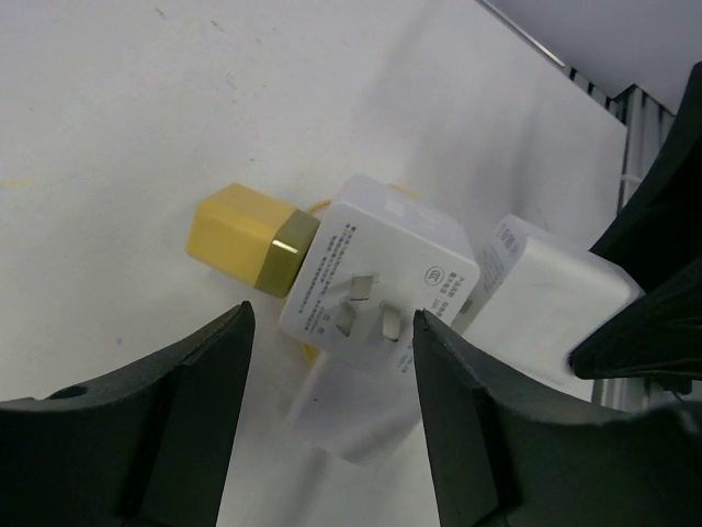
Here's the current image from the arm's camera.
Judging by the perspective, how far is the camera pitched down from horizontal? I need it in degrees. 57 degrees
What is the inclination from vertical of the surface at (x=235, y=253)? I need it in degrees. 35 degrees
